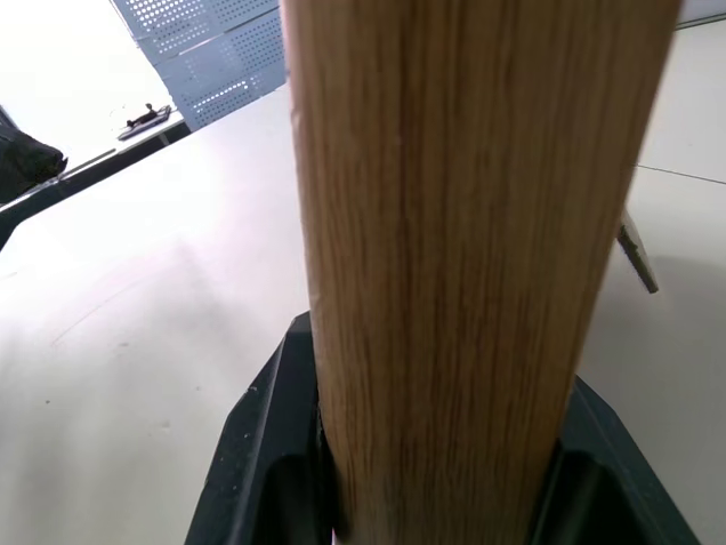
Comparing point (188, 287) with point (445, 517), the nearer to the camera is point (445, 517).
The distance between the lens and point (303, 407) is 61 millimeters.
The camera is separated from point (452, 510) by 61 millimeters.
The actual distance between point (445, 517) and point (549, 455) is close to 16 millimeters.
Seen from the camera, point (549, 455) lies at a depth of 59 millimeters.
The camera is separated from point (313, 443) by 58 millimeters.
